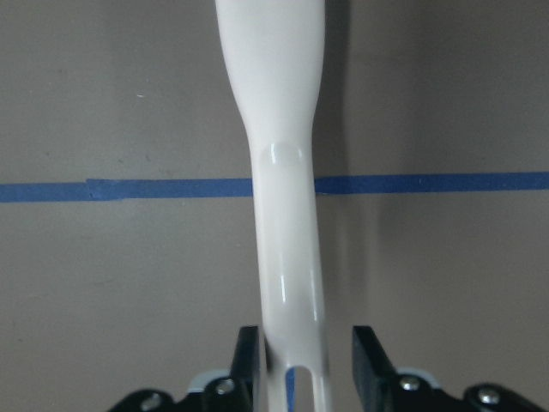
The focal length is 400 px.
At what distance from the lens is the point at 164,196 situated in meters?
0.21

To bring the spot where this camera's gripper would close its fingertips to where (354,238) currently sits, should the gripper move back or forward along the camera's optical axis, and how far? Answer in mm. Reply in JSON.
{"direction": "forward", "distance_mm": 60}

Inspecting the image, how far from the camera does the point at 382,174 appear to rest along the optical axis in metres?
0.21

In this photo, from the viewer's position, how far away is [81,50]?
0.607 feet

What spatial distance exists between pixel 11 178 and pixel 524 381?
0.32 metres

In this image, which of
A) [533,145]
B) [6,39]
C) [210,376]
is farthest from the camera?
[210,376]

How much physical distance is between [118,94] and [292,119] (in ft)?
0.31

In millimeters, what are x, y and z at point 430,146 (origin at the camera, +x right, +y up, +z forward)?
(79, 30, 207)

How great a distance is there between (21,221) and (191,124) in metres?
0.10

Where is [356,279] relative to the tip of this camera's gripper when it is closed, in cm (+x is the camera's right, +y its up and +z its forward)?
(3.3, 1.7, 6.7)

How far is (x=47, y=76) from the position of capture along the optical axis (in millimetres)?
188

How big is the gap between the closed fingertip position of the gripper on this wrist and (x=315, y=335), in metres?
0.02

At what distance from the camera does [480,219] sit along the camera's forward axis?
220 millimetres

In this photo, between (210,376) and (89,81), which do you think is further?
(210,376)

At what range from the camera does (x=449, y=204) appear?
21.7 centimetres

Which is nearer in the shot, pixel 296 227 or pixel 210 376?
pixel 296 227

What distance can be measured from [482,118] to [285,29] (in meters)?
0.12

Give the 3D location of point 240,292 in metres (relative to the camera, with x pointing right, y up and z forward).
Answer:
(-0.022, -0.050, 0.225)

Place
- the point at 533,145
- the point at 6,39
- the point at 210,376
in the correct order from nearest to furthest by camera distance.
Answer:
the point at 6,39 < the point at 533,145 < the point at 210,376

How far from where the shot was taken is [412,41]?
19.2 cm

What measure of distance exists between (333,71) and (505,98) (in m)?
0.09

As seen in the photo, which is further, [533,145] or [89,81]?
[533,145]

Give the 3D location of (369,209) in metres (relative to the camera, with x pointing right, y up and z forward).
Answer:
(0.049, -0.003, 0.215)

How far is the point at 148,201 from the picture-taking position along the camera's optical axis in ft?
0.68

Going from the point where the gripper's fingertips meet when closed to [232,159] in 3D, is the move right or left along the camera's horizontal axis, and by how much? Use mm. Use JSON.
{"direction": "left", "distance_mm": 35}

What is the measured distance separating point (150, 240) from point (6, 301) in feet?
0.29

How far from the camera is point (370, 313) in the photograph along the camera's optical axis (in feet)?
0.77
